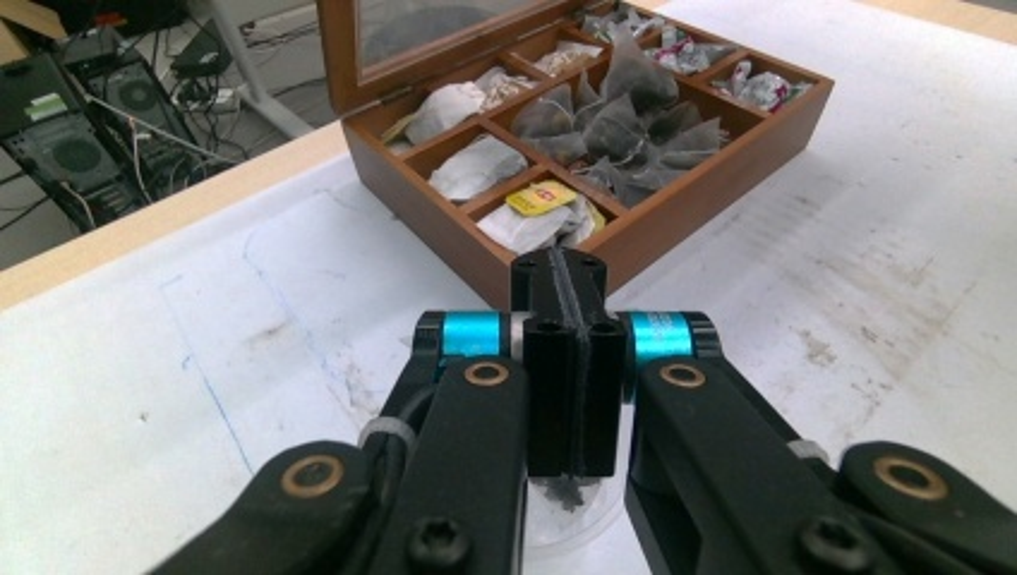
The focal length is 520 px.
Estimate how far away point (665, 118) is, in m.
0.34
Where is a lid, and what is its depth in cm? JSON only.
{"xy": [396, 41], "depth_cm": 31.8}
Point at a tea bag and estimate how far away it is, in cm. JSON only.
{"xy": [488, 161], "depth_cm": 29.6}
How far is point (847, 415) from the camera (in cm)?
24.0
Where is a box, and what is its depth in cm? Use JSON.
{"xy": [500, 32], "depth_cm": 37.5}
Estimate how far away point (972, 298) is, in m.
0.28
